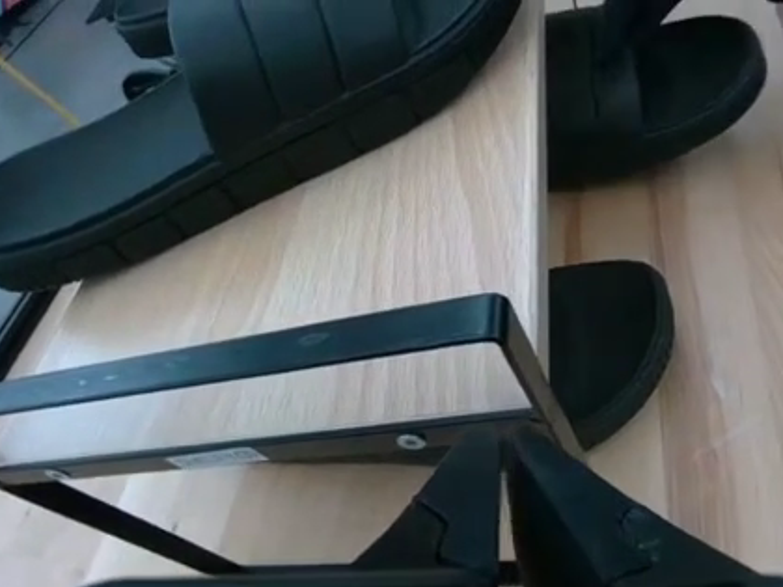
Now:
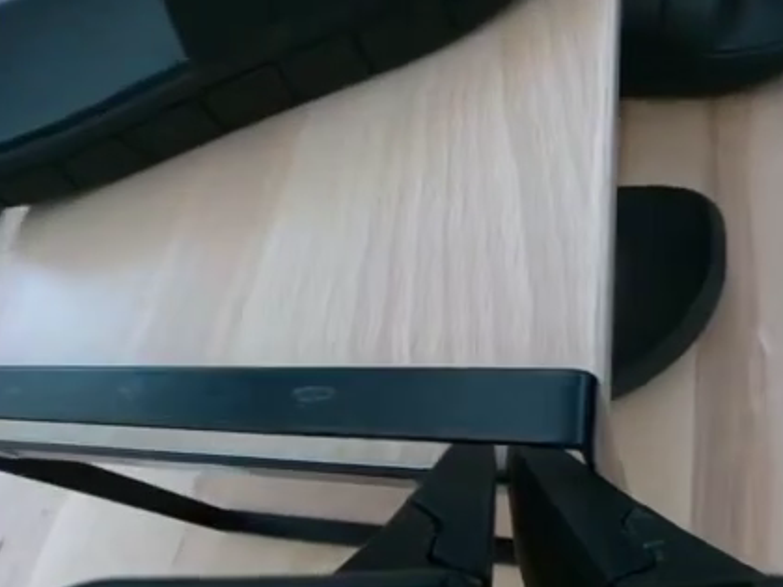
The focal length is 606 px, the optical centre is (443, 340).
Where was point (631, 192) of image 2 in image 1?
[587, 268]
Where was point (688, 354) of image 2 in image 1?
[652, 407]
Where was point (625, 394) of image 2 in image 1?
[597, 447]
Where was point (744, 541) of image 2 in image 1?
hidden
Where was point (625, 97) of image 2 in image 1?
[576, 192]
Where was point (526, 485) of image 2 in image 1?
on the gripper
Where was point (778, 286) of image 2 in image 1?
[724, 338]
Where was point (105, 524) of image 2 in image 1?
out of view
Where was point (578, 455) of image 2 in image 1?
on the gripper
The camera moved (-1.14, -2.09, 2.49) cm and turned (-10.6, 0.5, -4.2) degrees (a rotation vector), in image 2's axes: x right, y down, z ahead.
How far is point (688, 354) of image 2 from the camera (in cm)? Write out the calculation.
Match in image 1: (652, 407)
Lens distortion: small
With the camera's turn undone = (652, 407) rotated by (10.6, -0.5, 4.2) degrees = (644, 309)
Shift in y = 309 - 354 = -45 px
Pixels from centre = 309 - 340 = -31 px
Depth = (focal length * move down - pixels from centre * move ahead) / shift = (606 * (-2.09) - (-31) * 2.49) / (-45) = (-1266.54 - (-77.19)) / (-45) = -1189.35 / (-45) = 26.4 cm
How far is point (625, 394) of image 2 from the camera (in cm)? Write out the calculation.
Match in image 1: (597, 447)
Lens distortion: small
With the camera's turn undone = (597, 447) rotated by (10.6, -0.5, 4.2) degrees = (585, 344)
Shift in y = 344 - 394 = -50 px
Pixels from centre = 344 - 340 = 4 px
Depth = (focal length * move down - pixels from centre * move ahead) / shift = (606 * (-2.09) - 4 * 2.49) / (-50) = (-1266.54 - 9.96) / (-50) = -1276.5 / (-50) = 25.5 cm
